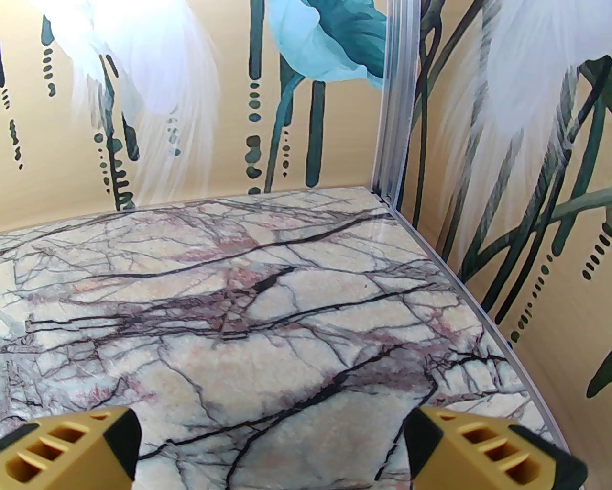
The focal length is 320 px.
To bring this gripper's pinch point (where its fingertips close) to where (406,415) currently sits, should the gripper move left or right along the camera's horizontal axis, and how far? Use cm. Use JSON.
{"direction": "right", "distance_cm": 8.6}

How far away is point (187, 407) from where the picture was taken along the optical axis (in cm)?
18.9

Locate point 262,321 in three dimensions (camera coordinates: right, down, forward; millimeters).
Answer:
(-12, 59, 254)

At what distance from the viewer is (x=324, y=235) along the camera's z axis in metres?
0.357

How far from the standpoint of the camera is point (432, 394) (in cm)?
19.3

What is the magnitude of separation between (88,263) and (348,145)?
0.392 metres

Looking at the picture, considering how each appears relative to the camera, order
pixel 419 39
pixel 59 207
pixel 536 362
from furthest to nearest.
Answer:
pixel 59 207 > pixel 419 39 > pixel 536 362

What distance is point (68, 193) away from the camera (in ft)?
1.301

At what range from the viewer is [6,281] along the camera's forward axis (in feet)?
0.901

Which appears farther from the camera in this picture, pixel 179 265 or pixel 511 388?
pixel 179 265

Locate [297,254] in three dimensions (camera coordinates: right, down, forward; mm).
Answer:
(20, 6, 328)

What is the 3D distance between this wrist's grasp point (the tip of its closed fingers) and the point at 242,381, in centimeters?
12.9

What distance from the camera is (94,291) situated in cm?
27.6

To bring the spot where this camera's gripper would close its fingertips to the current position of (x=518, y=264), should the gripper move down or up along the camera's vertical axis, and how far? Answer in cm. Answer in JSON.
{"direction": "up", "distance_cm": 3.1}

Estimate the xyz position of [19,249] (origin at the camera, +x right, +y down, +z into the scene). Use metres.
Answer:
(-0.351, 0.002, 0.327)

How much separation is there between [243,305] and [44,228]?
0.332m

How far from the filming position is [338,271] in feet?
1.008

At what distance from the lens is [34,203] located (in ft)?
1.265

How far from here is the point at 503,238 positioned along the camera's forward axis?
283 mm

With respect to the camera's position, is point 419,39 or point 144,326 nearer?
point 144,326

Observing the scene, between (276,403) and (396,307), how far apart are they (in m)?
0.136

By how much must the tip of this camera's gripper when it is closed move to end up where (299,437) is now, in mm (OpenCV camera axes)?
(11, 69, 84)

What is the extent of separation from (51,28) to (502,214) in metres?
0.603

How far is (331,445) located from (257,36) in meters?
0.434

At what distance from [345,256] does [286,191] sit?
6.22 inches

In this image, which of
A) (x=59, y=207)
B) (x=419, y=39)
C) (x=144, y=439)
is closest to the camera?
(x=144, y=439)
